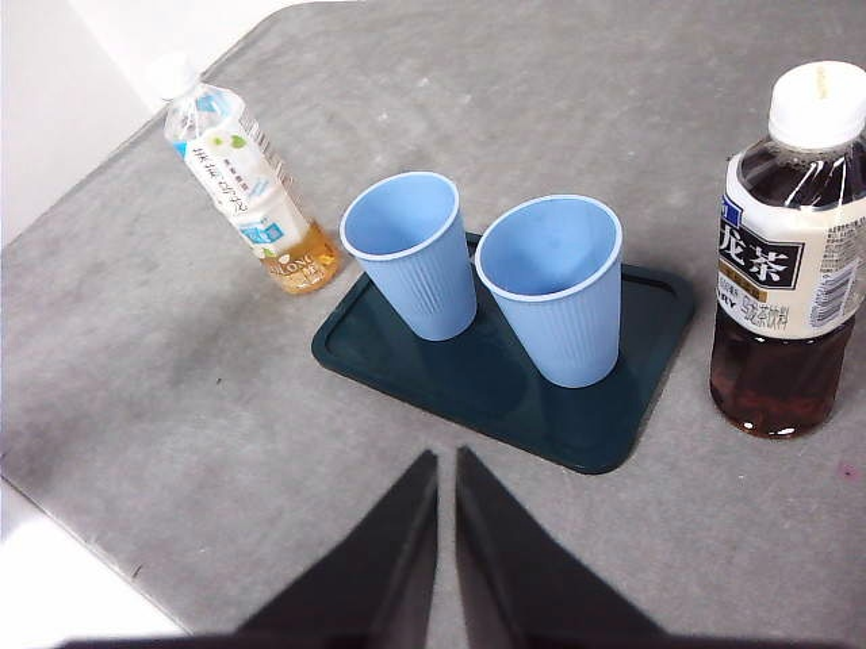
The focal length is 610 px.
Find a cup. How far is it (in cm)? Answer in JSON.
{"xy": [548, 256], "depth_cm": 39.5}
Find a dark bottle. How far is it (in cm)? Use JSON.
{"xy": [792, 233], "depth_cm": 23.4}
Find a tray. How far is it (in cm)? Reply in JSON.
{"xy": [476, 379], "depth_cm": 43.5}
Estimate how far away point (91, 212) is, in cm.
76.9
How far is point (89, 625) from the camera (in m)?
0.409
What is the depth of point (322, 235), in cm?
54.2
